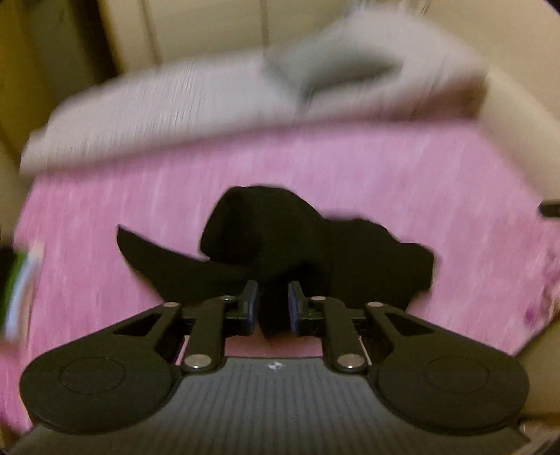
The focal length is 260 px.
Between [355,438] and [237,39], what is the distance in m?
1.69

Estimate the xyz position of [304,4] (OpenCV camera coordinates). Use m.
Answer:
(0.140, -1.303, 1.109)

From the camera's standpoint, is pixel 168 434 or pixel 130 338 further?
pixel 130 338

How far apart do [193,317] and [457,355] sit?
8.9 centimetres

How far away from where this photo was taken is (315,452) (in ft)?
0.11

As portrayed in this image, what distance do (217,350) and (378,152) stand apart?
0.38m

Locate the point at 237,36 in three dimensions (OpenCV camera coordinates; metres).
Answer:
(-0.256, -1.127, 1.232)

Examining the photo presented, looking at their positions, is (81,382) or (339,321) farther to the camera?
(339,321)

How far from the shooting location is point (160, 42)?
1157 mm

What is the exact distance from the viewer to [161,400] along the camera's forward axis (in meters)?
0.04

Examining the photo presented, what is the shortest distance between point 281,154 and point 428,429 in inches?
14.75

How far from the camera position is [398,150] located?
37.3 centimetres

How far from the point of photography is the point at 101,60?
1122mm

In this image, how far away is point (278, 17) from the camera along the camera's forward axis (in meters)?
1.17

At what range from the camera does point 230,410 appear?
4.5cm

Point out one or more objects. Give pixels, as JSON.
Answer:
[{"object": "black garment", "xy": [273, 242]}]

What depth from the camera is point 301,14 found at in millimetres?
1161

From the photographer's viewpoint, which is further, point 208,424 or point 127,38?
point 127,38
